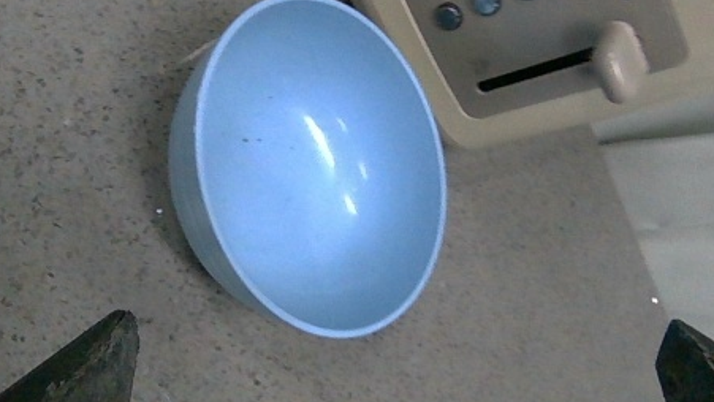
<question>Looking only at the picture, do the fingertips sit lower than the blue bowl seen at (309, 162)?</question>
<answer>Yes</answer>
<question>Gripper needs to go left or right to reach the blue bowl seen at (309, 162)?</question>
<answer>Left</answer>
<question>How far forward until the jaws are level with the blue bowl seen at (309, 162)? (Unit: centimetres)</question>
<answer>Around 19.6 centimetres</answer>
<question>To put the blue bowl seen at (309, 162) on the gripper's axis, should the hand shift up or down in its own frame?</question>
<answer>Down</answer>
